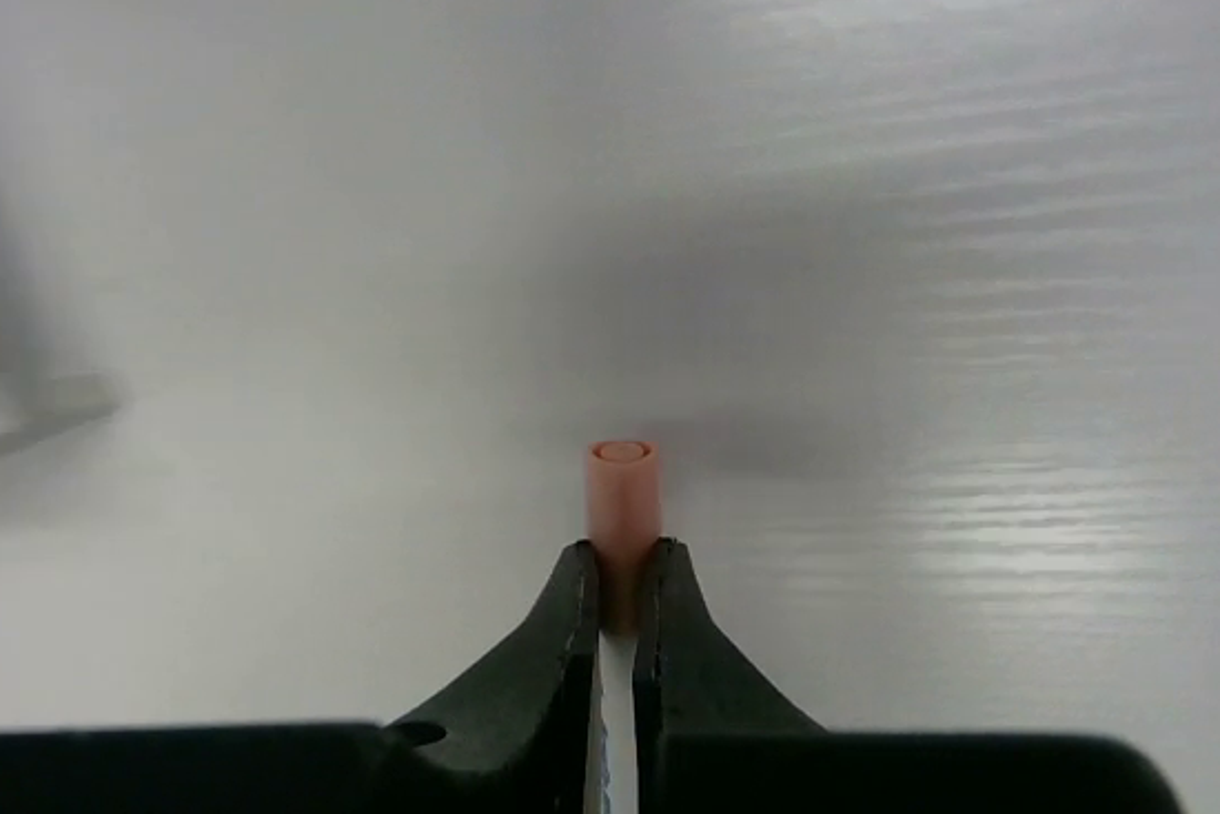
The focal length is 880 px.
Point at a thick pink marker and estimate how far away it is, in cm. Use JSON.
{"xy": [622, 469], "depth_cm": 13.2}
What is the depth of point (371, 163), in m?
0.160
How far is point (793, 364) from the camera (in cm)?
16.1
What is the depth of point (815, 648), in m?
0.182
